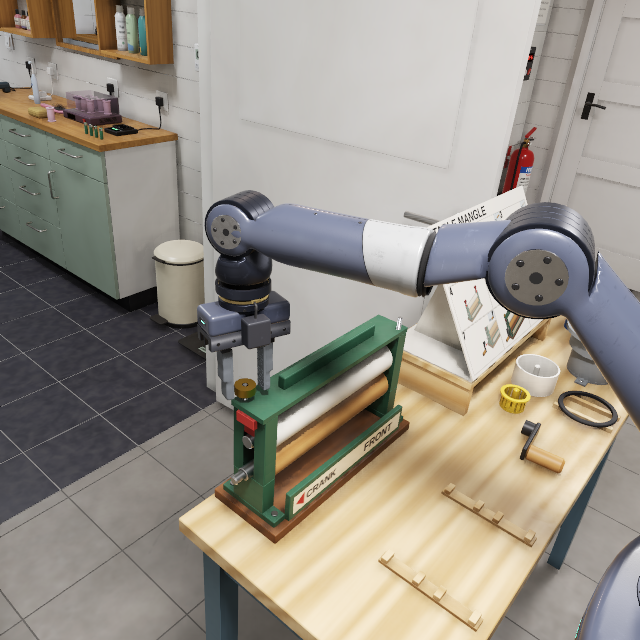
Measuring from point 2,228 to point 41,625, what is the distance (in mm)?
2623

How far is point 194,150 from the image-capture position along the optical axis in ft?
8.975

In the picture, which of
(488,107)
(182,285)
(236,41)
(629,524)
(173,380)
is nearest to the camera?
(488,107)

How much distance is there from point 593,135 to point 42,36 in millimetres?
3154

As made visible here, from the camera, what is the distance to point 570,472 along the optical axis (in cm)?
102.9

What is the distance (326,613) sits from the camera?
2.506ft

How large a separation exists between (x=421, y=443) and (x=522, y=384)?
29.6cm

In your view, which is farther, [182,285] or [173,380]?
[182,285]

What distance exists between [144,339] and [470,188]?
6.042 ft

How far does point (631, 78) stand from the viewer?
329.7 cm

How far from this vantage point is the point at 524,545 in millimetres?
883

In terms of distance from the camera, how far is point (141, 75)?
110.22 inches

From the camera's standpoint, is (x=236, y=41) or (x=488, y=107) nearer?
(x=488, y=107)

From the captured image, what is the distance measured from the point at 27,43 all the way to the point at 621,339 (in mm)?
3783

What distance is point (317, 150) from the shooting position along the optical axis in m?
1.644

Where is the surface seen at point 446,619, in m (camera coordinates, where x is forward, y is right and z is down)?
(0.769, 0.166, 0.392)

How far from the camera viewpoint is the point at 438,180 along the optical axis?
1.462m

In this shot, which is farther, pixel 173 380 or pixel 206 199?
pixel 173 380

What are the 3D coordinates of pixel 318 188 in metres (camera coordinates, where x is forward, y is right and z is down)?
(1.690, -0.004, -0.378)

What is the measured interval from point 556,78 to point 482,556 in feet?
11.445

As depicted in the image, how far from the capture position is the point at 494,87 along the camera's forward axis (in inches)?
51.31

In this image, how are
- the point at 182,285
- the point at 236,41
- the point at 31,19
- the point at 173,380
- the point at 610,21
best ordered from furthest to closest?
the point at 610,21, the point at 31,19, the point at 182,285, the point at 173,380, the point at 236,41

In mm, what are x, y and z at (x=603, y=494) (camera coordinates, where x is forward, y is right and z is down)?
(2108, 1017, 626)
